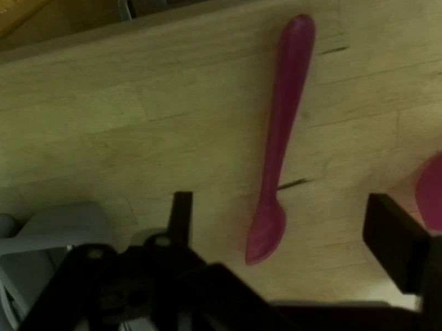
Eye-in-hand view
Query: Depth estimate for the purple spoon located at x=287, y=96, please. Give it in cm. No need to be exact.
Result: Around 20 cm.
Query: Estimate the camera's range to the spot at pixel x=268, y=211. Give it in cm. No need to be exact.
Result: Around 25 cm.
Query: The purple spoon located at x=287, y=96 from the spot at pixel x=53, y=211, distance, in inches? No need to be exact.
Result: Around 6 in.
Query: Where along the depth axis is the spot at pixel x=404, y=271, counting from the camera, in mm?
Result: Around 134 mm.
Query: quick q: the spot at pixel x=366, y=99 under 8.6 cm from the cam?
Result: No.
